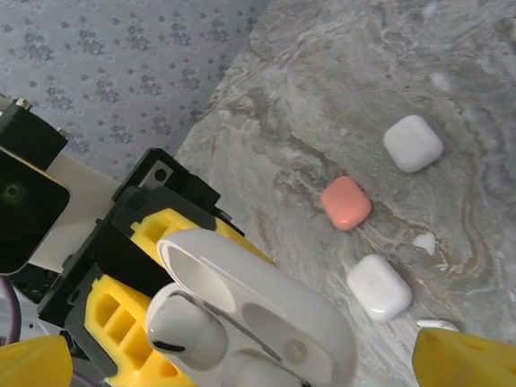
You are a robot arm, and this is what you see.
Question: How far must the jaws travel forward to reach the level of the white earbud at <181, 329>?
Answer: 5mm

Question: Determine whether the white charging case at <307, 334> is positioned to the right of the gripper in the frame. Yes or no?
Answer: yes

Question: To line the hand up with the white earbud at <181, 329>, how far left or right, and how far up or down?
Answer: left by 17mm, up by 1mm

